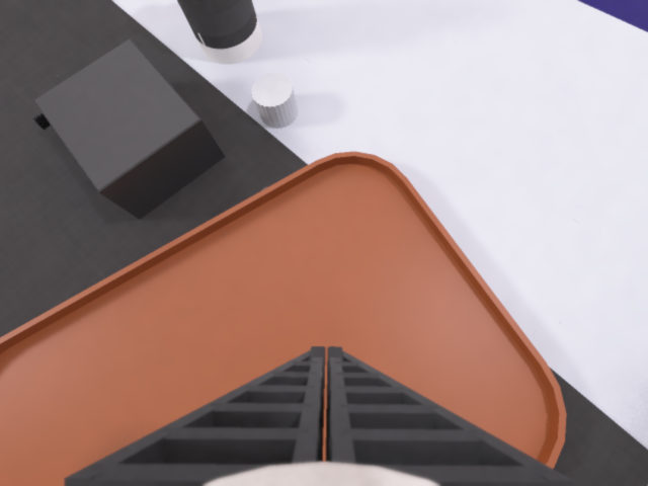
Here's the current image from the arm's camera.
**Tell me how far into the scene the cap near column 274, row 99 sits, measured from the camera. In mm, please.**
254 millimeters

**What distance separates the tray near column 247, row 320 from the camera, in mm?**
230 millimeters

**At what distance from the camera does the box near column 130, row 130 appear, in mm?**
232 millimeters

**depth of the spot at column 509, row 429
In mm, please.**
198 millimeters

